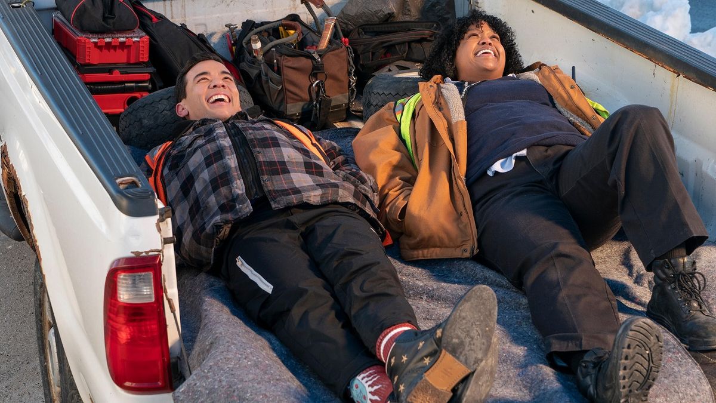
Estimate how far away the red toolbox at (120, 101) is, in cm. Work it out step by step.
Endpoints: (92, 97), (149, 93)
Actual span ≈ 28.7 cm
Apparent span = √((149 − 92)² + (97 − 93)²) = 57 px
Focal length ≈ 750 px
Depth = focal length × actual span ÷ apparent span = 750 × 28.7 ÷ 57 = 377.6 cm
